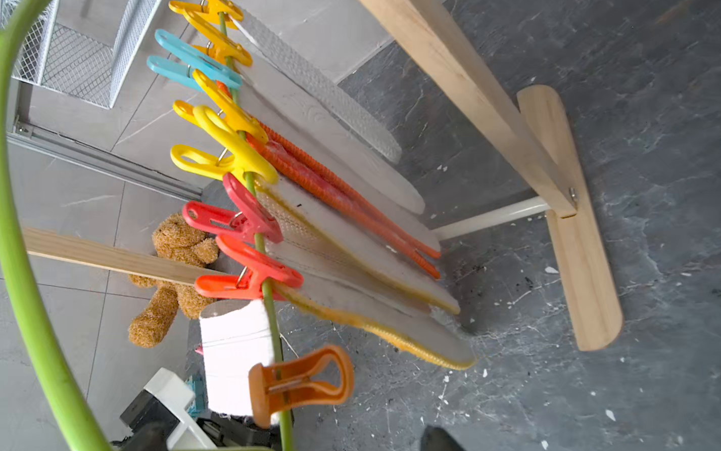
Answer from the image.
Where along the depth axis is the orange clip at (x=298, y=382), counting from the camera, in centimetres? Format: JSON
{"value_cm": 14.3}
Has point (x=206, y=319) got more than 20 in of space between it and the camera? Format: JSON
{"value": false}
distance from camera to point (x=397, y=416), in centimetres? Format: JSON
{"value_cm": 37.2}
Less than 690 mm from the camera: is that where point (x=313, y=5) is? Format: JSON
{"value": true}
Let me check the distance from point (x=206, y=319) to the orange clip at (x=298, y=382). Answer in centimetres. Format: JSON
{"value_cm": 10.2}
